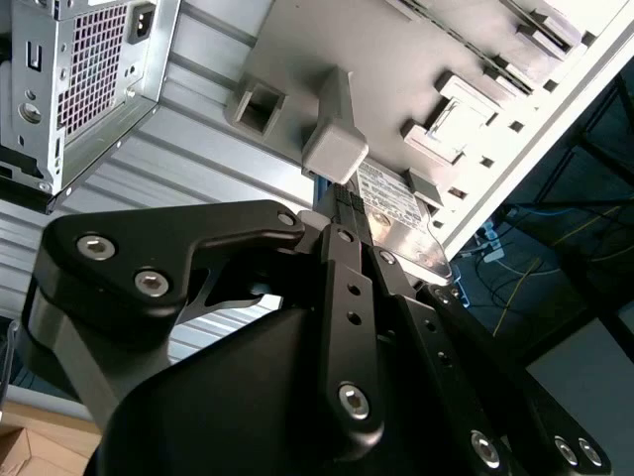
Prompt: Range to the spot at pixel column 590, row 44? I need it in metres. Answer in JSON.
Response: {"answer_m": 0.309}

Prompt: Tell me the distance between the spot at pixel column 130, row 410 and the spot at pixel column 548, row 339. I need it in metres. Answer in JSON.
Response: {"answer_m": 2.030}

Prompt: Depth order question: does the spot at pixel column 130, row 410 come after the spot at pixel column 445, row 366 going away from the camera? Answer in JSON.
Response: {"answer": false}

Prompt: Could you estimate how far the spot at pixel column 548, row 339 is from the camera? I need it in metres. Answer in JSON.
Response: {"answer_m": 1.728}

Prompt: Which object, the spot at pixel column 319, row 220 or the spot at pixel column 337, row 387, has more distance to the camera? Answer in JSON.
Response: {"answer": "spot at pixel column 319, row 220"}

